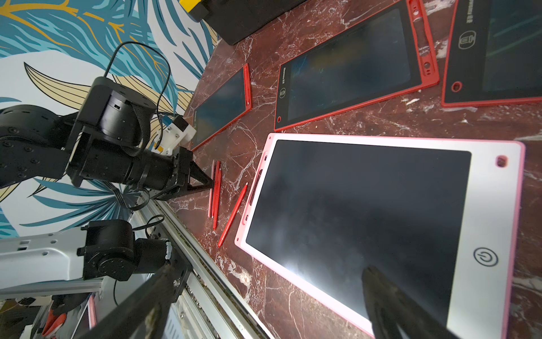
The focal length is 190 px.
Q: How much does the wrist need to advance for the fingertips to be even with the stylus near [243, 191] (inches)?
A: 8.8
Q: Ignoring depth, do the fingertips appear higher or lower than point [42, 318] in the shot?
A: higher
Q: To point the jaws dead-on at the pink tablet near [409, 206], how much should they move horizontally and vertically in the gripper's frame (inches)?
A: 5.6 right, then 1.2 down
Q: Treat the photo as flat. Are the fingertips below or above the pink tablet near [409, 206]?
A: below
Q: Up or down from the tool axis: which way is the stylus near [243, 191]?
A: down
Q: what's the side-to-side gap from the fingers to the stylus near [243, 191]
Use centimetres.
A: 4.3 left
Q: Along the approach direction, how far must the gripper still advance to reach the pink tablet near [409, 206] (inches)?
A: 3.6
